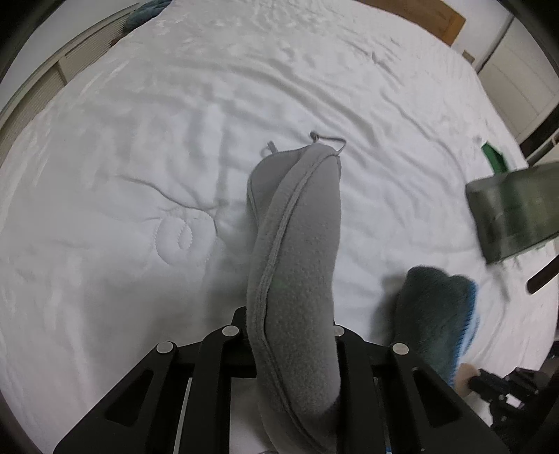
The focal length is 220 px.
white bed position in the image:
column 139, row 174
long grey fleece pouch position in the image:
column 297, row 244
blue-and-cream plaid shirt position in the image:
Blue-and-cream plaid shirt not found.
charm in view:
False.
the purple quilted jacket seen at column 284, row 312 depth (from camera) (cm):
Not in frame.
